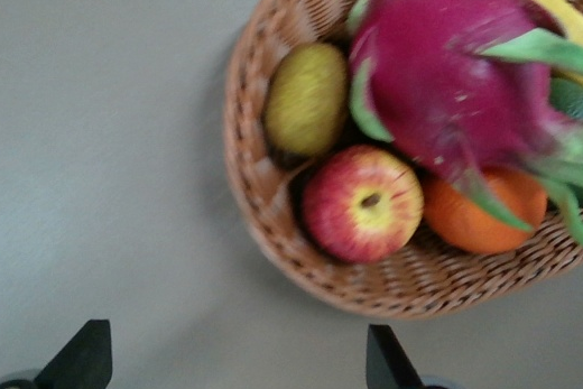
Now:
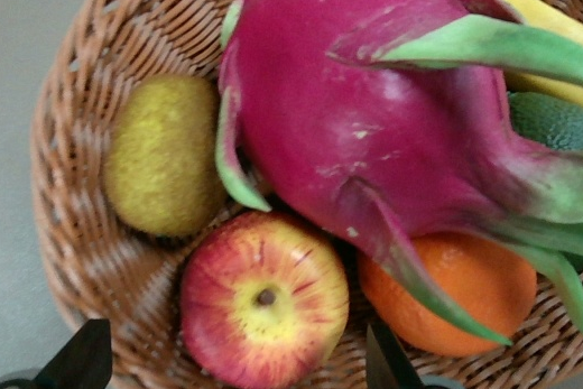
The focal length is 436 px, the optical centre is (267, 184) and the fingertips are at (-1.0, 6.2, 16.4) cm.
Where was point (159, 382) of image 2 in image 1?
[295, 249]
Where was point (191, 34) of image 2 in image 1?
[323, 13]
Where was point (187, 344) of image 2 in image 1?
[312, 228]
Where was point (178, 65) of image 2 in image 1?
[309, 34]
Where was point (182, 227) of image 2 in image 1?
[317, 149]
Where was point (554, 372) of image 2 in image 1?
[546, 271]
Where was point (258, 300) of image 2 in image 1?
[365, 201]
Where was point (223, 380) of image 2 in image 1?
[337, 252]
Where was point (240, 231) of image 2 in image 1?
[358, 155]
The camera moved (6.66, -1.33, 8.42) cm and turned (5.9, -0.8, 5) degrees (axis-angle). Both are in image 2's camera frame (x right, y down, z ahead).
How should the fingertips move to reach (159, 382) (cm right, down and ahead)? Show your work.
In image 1: (295, 249)
Lens distortion: small
With the camera's turn undone = (295, 249) rotated by (-5.9, 0.8, -5) degrees = (309, 293)
Shift in x = 309 - 159 = 150 px
Pixels from centre = 309 - 267 = 42 px
Depth = (focal length * move right - pixels from centre * move ahead) / shift = (436 * 6.66 - 42 * 8.42) / 150 = (2903.76 - 353.64) / 150 = 2550.12 / 150 = 17.0 cm
Right of the camera = (x - centre x) * depth / focal length = (159 - 267) * 17.0 / 436 = -4.2 cm
Down from the camera = (y - centre y) * depth / focal length = (382 - 184) * 17.0 / 436 = 7.7 cm
Offset = (right, down, depth) - fingertips = (-4.2, 7.7, 17.0) - (-1.0, 6.2, 16.4) = (-3.2, 1.5, 0.6) cm
Between the fingers? maybe
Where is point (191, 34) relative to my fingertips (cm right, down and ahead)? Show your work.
In image 1: (323, 13)
Lens distortion: small
With the camera's turn undone = (323, 13) rotated by (-5.9, 0.8, -5) degrees = (314, 58)
Shift in x = 314 - 191 = 123 px
Pixels from centre = 314 - 267 = 47 px
Depth = (focal length * move right - pixels from centre * move ahead) / shift = (436 * 6.66 - 47 * 8.42) / 123 = (2903.76 - 395.74) / 123 = 2508.02 / 123 = 20.4 cm
Right of the camera = (x - centre x) * depth / focal length = (191 - 267) * 20.4 / 436 = -3.6 cm
Down from the camera = (y - centre y) * depth / focal length = (34 - 184) * 20.4 / 436 = -7.0 cm
Offset = (right, down, depth) - fingertips = (-3.6, -7.0, 20.4) - (-1.0, 6.2, 16.4) = (-2.6, -13.2, 4.0) cm
Between the fingers? no
